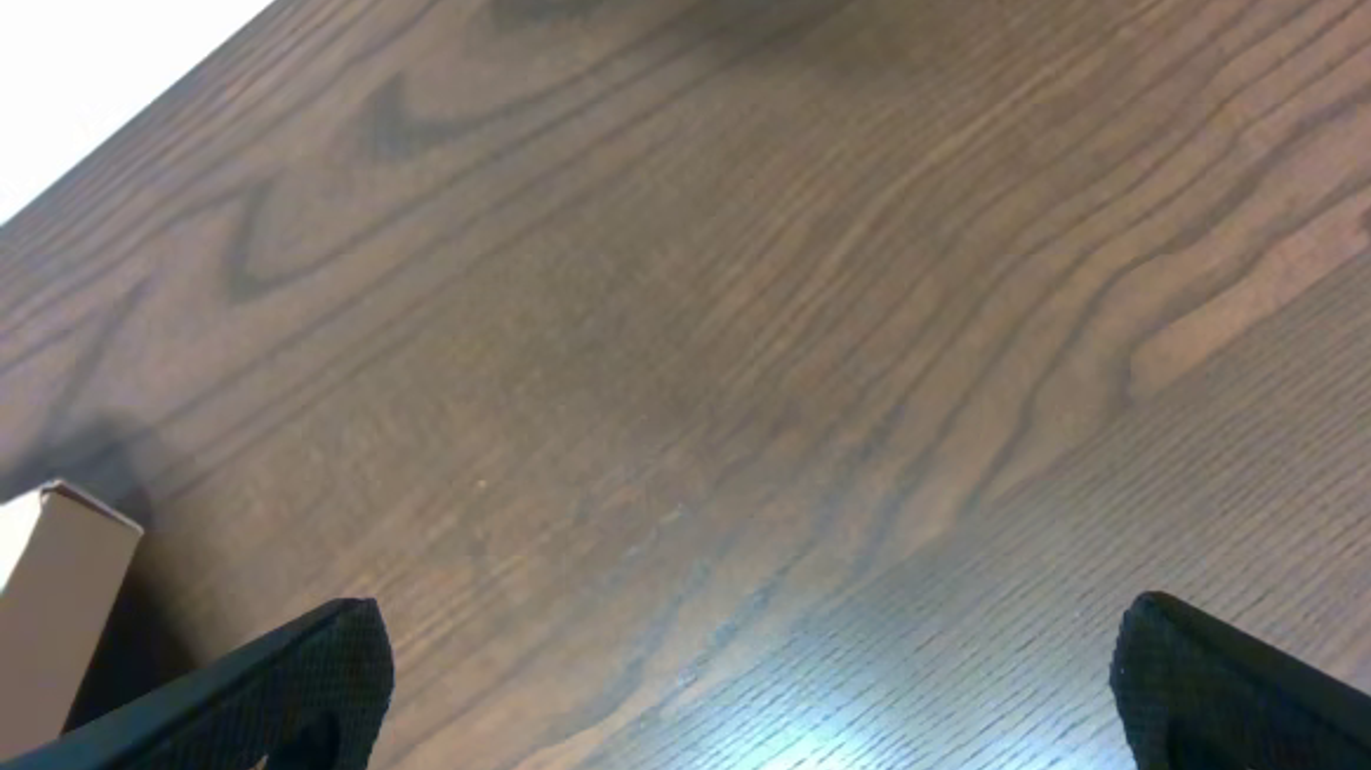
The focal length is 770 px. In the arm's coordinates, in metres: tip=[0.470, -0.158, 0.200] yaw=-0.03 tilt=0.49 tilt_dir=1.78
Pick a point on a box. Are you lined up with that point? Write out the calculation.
Box: at (71, 540)
Going straight down, the gripper lands at: (815, 487)
Gap right in the picture ≈ -0.296 m
Gap up in the picture ≈ -0.023 m
Picture right, in the arm's axes = (cos(yaw), sin(yaw)) = (cos(-0.03), sin(-0.03)) = (1.000, -0.030)
Picture up, in the arm's axes = (-sin(yaw), cos(yaw)) = (0.030, 1.000)
Move = gap right × picture right + gap up × picture up = -0.296 × (1.000, -0.030) + (-0.023) × (0.030, 1.000) = (-0.297, -0.014) m
New position = tip + move = (0.470, -0.158) + (-0.297, -0.014) = (0.173, -0.172) m
Distance to move = √((-0.297)² + (-0.014)²) = 0.297 m
Lined up (within 0.02 m)? 0.297 ≥ 0.02, so no
